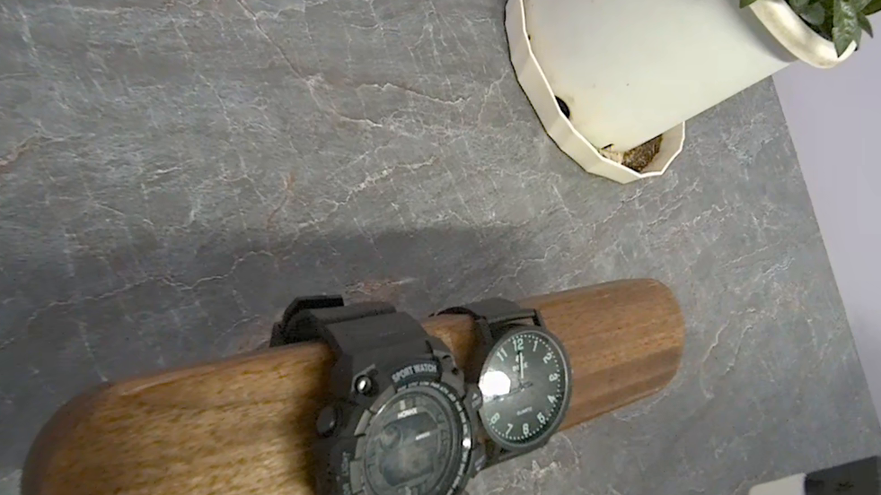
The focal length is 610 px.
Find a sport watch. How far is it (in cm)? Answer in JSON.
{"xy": [397, 463], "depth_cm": 16.7}
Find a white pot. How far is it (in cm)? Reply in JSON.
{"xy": [637, 41], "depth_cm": 33.4}
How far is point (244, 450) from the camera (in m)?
0.156
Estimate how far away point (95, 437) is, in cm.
13.6
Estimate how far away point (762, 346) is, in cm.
48.7
